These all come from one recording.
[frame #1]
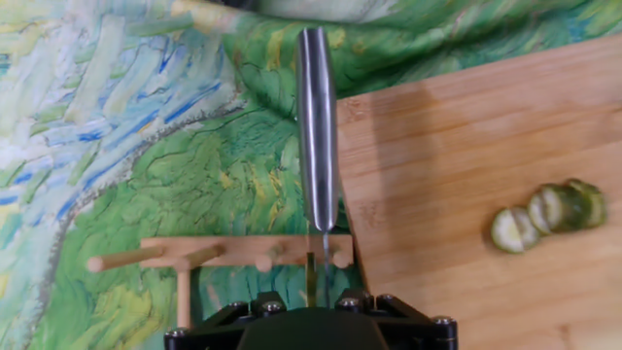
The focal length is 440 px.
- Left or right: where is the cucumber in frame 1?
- right
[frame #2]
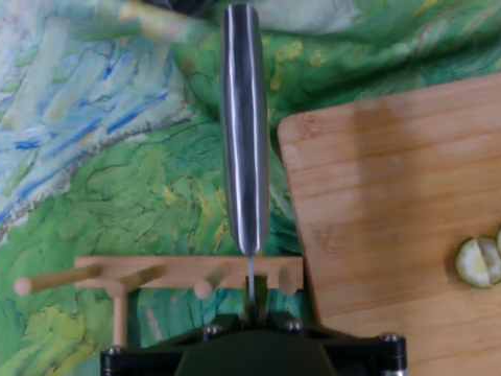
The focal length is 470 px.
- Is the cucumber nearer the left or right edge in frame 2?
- right
